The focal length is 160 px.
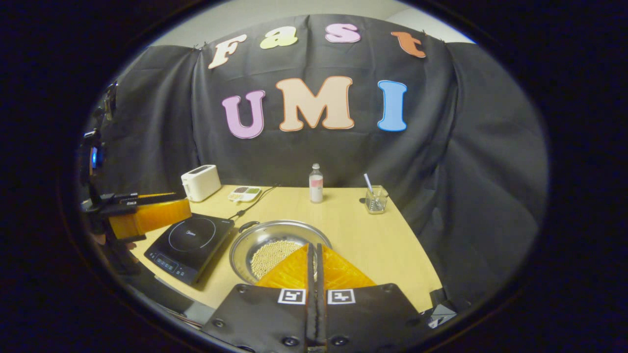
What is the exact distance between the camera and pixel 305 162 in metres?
0.837

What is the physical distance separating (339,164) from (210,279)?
2.659 ft

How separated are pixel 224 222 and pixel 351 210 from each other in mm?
522

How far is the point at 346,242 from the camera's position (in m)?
0.483

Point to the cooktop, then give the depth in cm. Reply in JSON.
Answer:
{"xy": [188, 242], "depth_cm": 35.2}

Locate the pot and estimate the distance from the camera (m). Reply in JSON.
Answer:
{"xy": [267, 240], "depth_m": 0.453}

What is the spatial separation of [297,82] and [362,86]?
32.1 cm

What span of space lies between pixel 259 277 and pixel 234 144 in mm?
797

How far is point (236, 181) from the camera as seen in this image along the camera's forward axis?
92.8 cm

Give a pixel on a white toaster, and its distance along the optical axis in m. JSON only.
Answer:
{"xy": [200, 182], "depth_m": 0.655}

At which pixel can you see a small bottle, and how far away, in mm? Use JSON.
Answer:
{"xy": [316, 183], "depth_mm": 690}

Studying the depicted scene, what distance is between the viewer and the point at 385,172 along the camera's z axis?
0.811 metres

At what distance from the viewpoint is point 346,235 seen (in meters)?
0.521

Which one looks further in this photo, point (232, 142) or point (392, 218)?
point (232, 142)

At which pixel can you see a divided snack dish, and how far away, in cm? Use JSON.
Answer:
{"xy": [244, 193], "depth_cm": 78.1}

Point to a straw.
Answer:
[369,182]

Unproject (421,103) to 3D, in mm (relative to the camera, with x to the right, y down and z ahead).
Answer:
(566, -463, 589)

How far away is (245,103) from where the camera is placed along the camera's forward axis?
2.300 feet

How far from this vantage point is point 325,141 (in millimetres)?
774

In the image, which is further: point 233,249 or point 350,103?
point 350,103

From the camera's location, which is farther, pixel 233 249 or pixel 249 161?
pixel 249 161

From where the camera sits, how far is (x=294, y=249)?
17.49 inches

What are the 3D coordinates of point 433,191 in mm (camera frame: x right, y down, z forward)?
(737, 74, 766)
